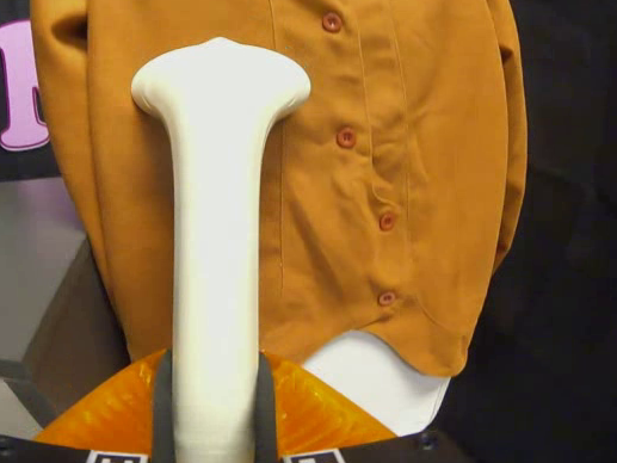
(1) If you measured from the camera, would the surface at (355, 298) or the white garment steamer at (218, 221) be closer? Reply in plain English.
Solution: It's the white garment steamer at (218, 221).
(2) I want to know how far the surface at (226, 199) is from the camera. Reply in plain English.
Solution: Roughly 14.2 centimetres from the viewpoint.
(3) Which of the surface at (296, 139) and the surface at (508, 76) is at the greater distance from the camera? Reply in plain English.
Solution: It's the surface at (508, 76).
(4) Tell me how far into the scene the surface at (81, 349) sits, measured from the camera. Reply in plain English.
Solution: 21.3 centimetres.
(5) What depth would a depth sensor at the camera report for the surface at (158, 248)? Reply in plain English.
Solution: 26.6 centimetres from the camera.
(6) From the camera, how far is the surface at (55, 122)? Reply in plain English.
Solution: About 22.6 centimetres.
